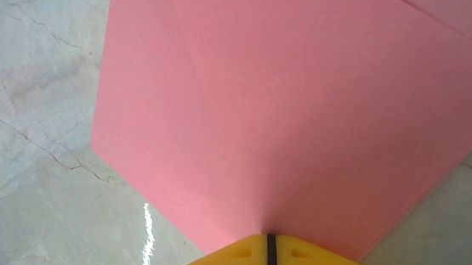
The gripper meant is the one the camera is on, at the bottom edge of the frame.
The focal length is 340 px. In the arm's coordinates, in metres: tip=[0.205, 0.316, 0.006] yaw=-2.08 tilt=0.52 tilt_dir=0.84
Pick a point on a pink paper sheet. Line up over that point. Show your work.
Pink paper sheet: pixel (278, 97)
Where the gripper would land: (275, 250)
Gap right in the picture ~ 0.002 m
Gap up in the picture ~ 0.045 m
Picture right, in the arm's axes = (cos(yaw), sin(yaw)) = (cos(-2.08), sin(-2.08)) = (-0.487, -0.873)
Picture up, in the arm's axes = (-sin(yaw), cos(yaw)) = (0.873, -0.487)
Move = gap right * picture right + gap up * picture up = 0.002 * (-0.487, -0.873) + 0.045 * (0.873, -0.487) = (0.038, -0.024) m
Goal = tip + move = (0.205, 0.316) + (0.038, -0.024) = (0.243, 0.292) m
Length of the move = sqrt(0.038**2 + (-0.024)**2) = 0.045 m
Lined up already (within 0.02 m)? 0.045 >= 0.02, so no
